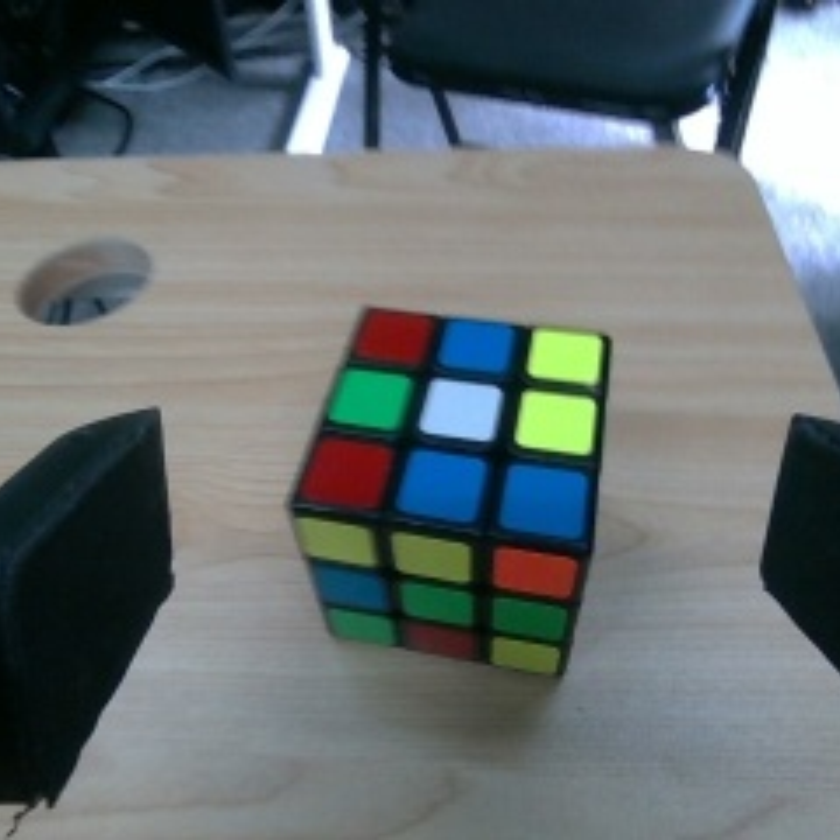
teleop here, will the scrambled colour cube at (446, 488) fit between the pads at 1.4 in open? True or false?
false
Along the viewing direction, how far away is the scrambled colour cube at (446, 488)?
Looks like 14.0 cm.
